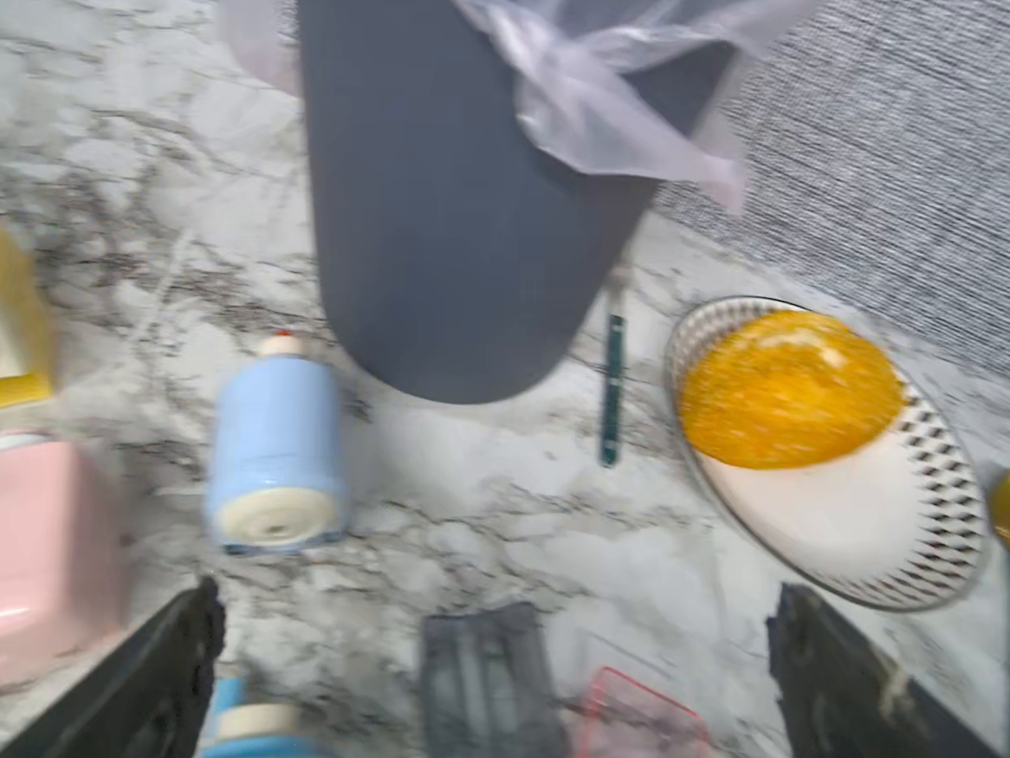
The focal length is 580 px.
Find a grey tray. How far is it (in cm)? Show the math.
Location: (488, 691)
Edge pixels: (417, 708), (553, 683)
Size in the image = sqrt((553 - 417)^2 + (708 - 683)^2) = 138 px
Actual size: about 6.5 cm
Depth = focal length * actual size / size in the image = 580 * 6.5 / 138 = 27.3 cm
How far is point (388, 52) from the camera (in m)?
0.199
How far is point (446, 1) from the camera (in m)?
0.179
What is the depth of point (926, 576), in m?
0.333
